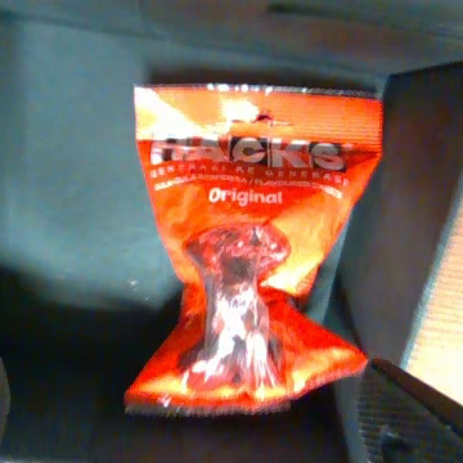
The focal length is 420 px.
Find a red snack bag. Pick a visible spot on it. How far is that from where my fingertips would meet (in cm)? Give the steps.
Where the fingertips would meet: at (174, 379), depth ≈ 9.5 cm
Red snack bag: at (260, 154), depth ≈ 17.8 cm
Forward = object depth - fingertip depth = 17.8 - 9.5 = 8.3 cm
Right of the fingertips ≈ 3.6 cm
Down from the fingertips ≈ -6.6 cm
Straight-line distance = √(forward² + right² + down²) = √(8.3² + 3.6² + (-6.6)²) = 11.2 cm
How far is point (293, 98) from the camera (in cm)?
18.1
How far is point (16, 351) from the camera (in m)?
0.236
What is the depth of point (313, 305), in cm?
23.0
